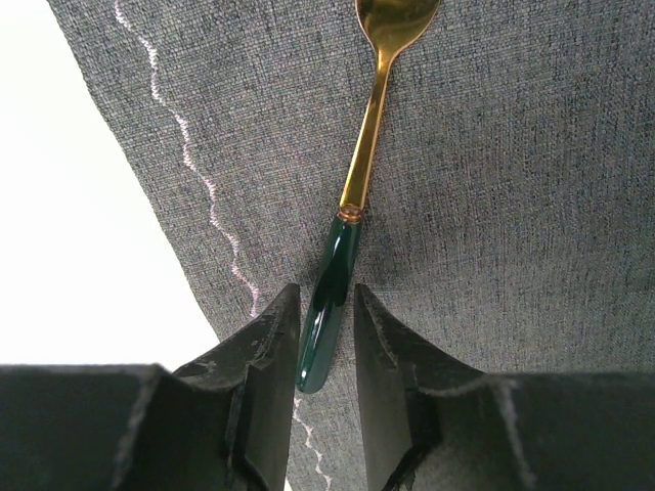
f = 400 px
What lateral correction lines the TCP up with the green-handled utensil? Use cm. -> Right by 2.0 centimetres
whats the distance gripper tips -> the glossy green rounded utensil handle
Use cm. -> 1.5 centimetres
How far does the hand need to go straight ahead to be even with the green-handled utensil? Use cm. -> 4.1 centimetres
